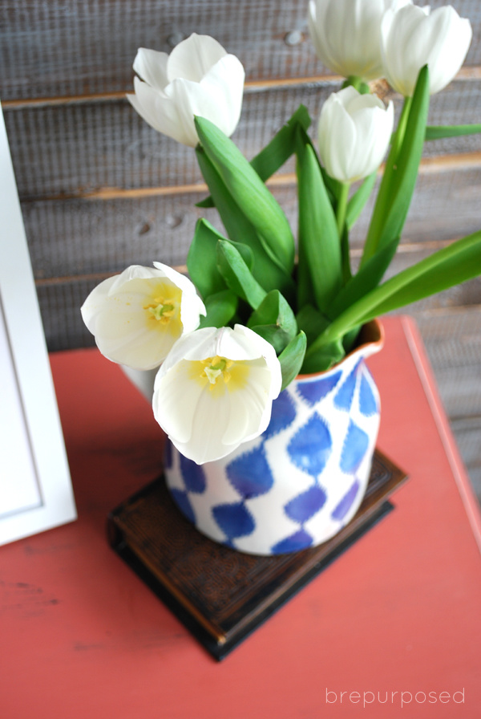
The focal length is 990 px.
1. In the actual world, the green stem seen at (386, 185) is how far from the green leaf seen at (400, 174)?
Just about 17 mm.
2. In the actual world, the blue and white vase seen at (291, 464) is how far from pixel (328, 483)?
Just about 35 mm.
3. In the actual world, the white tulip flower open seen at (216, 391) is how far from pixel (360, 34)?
Just about 227 mm.
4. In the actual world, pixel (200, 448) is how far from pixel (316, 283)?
Just about 141 mm.
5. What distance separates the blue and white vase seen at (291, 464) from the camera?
I'd estimate 630 mm.
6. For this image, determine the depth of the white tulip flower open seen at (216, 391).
It's 540 mm away.
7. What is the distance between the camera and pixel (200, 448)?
Roughly 534 mm from the viewpoint.
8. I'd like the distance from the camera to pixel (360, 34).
Around 581 mm.
